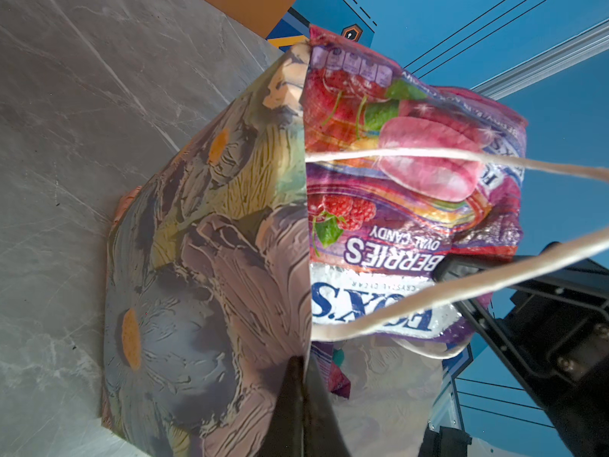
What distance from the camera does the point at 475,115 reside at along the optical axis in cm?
13.2

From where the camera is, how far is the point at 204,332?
115mm

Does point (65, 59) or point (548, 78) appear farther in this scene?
point (548, 78)

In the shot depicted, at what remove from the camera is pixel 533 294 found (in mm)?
139

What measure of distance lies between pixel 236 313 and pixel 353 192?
0.242ft

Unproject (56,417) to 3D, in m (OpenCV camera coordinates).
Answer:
(-0.213, 0.152, 0.222)

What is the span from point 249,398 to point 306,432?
1.68 inches

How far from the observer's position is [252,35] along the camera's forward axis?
472mm

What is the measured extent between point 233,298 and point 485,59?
81.8 centimetres

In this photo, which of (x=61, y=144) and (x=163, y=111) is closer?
(x=61, y=144)

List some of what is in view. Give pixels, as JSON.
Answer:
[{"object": "white cord handle", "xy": [542, 266]}]

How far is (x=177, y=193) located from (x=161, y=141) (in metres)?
0.24

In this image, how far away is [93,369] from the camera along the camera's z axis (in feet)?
0.80

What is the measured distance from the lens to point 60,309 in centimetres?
23.5

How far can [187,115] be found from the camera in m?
0.35

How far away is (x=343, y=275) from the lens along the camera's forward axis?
0.14 meters

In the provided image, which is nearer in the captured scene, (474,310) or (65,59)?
(474,310)

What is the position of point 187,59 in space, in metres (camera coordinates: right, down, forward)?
(-0.171, -0.230, 0.370)
